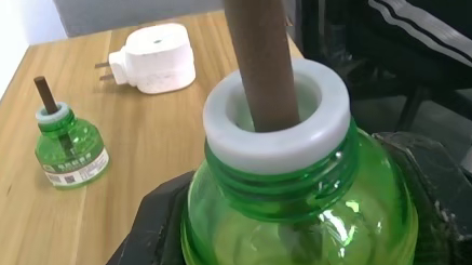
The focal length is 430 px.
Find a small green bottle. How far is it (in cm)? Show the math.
Location: (70, 149)
Opposite edges: (35, 79), (86, 183)
Size in the image = √((86 - 35)² + (183 - 79)²) = 116 px
Actual size ≈ 7.3 cm
Depth = focal length · actual size / size in the image = 430 · 7.3 / 116 = 27.1 cm
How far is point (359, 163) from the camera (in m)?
0.07
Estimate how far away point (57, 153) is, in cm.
27.0
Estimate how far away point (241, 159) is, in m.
0.06
